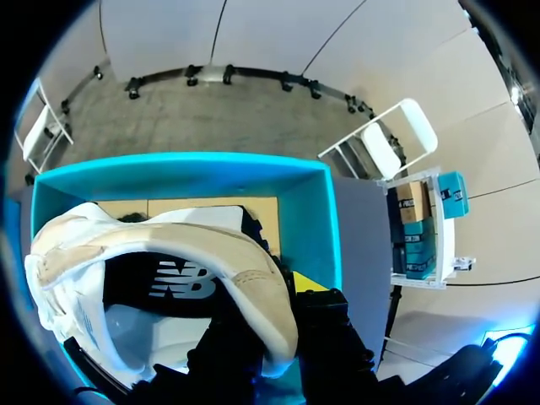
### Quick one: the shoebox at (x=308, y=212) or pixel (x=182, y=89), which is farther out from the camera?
pixel (x=182, y=89)

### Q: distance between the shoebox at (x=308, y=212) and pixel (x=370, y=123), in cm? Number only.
120.1

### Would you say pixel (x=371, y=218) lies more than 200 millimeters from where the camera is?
yep

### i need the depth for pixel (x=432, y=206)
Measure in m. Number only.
1.072

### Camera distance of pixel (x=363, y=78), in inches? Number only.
50.8

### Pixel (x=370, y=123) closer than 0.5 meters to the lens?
nope

